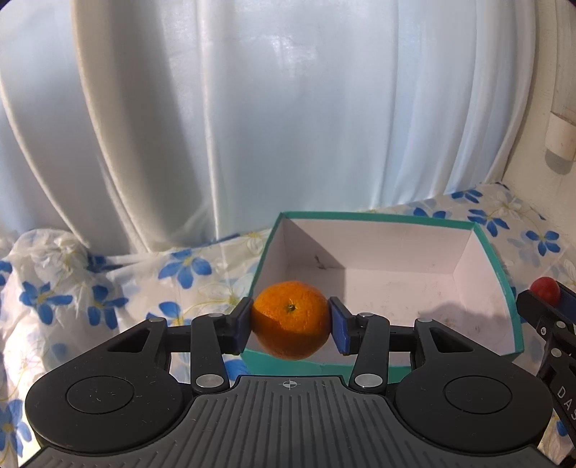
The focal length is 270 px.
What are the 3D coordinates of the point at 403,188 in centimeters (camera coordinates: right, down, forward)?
(23.5, -10.2, 51.0)

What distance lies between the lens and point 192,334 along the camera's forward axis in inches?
3.29

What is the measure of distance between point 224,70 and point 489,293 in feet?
1.41

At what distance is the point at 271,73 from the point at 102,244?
0.42 metres

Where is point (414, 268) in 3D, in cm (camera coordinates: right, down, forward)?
(19.7, 4.8, 38.7)

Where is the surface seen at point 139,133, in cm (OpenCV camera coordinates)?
(-20.4, -14.4, 30.9)

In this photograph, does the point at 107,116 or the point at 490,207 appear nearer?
the point at 107,116

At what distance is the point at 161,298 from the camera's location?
15.75 inches

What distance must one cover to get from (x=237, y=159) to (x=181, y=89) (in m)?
0.13

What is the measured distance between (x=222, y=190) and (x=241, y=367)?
254mm

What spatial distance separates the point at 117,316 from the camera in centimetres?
36.1

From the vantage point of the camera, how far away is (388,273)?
0.40 meters

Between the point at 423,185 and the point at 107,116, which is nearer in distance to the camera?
the point at 107,116

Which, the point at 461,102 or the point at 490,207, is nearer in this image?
the point at 461,102

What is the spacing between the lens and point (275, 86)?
1.067 ft

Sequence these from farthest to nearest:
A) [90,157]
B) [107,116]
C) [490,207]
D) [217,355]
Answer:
1. [490,207]
2. [90,157]
3. [107,116]
4. [217,355]

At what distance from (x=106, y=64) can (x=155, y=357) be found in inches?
13.70

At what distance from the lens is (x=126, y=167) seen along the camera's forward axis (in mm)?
327

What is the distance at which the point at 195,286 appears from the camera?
407mm

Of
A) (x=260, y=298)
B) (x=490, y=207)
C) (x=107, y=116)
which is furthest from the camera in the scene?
(x=490, y=207)

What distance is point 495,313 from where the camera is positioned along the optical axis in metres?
0.24

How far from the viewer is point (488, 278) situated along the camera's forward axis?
26.6 centimetres

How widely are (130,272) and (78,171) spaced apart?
201mm
